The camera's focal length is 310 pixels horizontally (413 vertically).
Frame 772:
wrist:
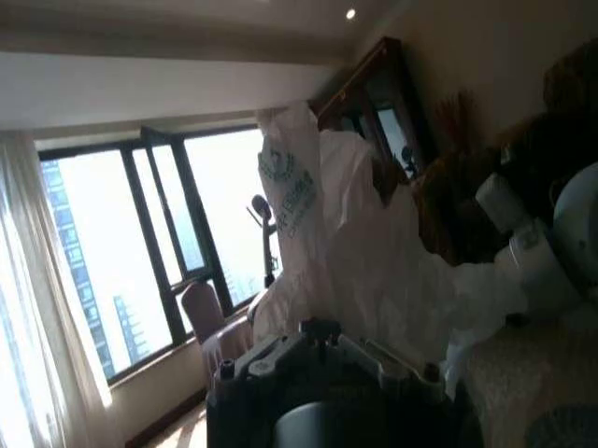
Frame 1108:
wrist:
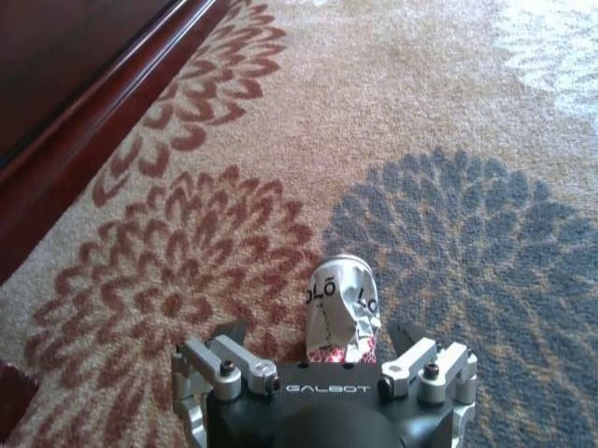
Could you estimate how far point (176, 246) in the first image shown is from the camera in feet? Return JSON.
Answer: {"result_ft": 10.7}
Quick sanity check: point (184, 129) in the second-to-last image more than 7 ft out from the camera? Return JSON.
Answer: {"result": true}
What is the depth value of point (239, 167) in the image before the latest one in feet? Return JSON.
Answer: {"result_ft": 14.1}
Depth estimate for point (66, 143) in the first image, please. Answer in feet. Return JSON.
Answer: {"result_ft": 9.9}
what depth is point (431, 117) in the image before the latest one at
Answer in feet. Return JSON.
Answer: {"result_ft": 12.1}
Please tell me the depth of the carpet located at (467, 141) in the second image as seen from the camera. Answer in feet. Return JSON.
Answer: {"result_ft": 1.1}
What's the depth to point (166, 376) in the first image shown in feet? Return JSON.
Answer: {"result_ft": 9.9}
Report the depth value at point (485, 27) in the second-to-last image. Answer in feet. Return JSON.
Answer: {"result_ft": 10.3}
